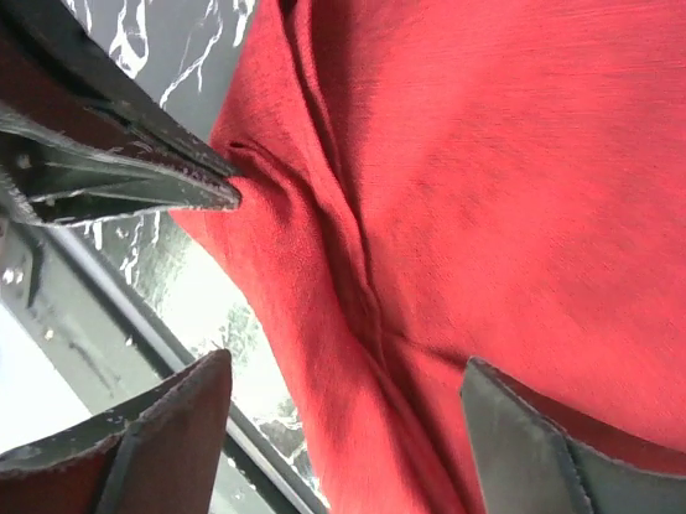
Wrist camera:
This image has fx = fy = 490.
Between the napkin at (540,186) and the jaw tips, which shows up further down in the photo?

the jaw tips

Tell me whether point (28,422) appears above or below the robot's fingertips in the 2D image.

below

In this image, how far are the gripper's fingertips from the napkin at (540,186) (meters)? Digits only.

0.090

